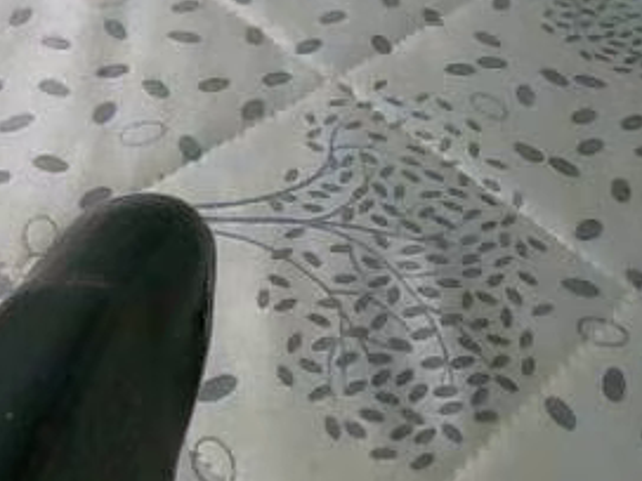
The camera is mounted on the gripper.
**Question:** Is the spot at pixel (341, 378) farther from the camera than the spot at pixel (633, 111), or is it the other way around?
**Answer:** Given the spot at pixel (341, 378) and the spot at pixel (633, 111), the farther one from the lens is the spot at pixel (633, 111).

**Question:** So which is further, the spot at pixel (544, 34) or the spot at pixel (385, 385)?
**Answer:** Between the spot at pixel (544, 34) and the spot at pixel (385, 385), the more distant from the lens is the spot at pixel (544, 34).

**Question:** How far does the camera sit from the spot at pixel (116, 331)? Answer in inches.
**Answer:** The camera sees the spot at pixel (116, 331) at a depth of 3.0 inches.

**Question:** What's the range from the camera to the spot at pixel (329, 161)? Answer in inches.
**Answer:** The spot at pixel (329, 161) has a depth from the camera of 7.2 inches.

